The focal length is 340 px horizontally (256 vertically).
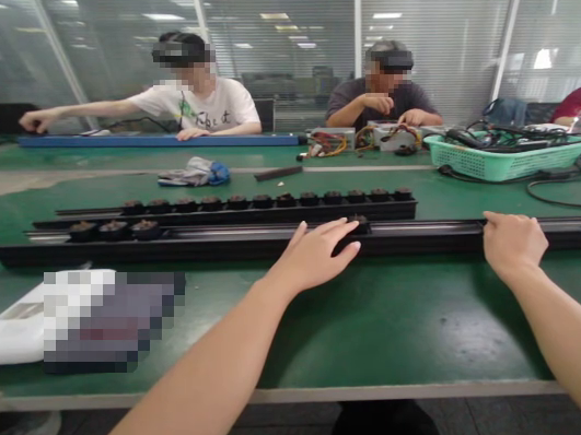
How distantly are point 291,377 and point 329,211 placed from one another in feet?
1.220

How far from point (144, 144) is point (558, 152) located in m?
1.457

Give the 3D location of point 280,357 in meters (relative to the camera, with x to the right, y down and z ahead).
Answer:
(-0.007, 0.170, 0.315)

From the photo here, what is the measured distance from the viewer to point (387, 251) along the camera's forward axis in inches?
18.51

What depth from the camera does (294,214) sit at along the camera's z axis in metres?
0.605

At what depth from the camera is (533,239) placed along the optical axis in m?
0.353

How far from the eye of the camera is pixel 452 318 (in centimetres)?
33.9

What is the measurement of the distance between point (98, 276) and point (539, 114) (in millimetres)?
2770

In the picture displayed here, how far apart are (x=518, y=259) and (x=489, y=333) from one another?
111 mm

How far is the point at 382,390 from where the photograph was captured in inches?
10.47

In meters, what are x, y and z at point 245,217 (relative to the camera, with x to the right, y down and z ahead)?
(-0.071, 0.002, 0.610)

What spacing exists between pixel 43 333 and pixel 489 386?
1.263 feet

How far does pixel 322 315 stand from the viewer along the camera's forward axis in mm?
360

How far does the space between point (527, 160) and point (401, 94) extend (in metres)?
1.089

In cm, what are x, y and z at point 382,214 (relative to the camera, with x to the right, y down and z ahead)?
(16.6, -0.5, 58.9)

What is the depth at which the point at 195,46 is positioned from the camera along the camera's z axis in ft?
5.163

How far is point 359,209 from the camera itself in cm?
60.0

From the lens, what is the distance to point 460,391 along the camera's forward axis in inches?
10.01
